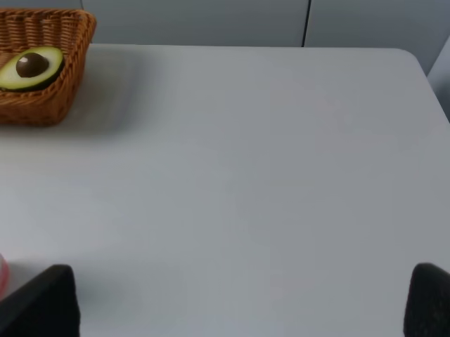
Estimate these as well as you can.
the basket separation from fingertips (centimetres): 43
